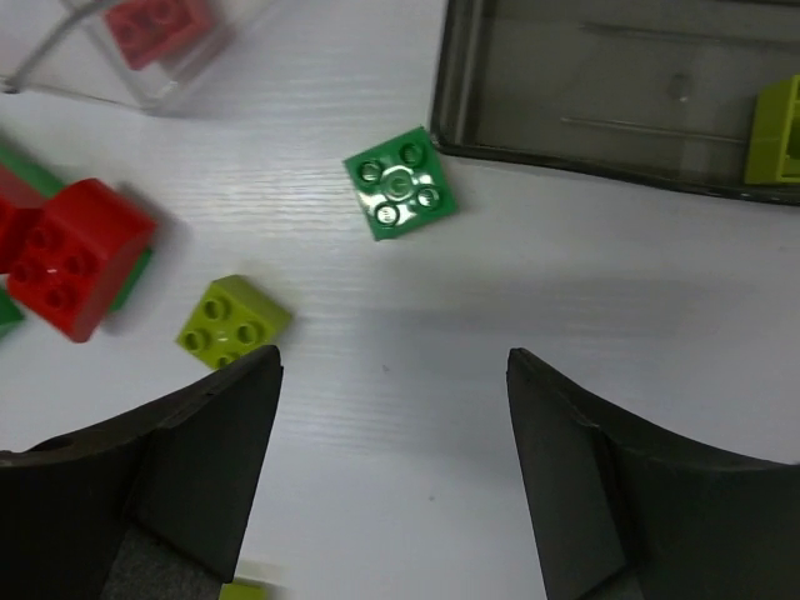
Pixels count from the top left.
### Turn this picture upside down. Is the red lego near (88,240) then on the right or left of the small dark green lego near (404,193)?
right

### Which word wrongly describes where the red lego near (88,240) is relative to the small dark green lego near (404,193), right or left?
right

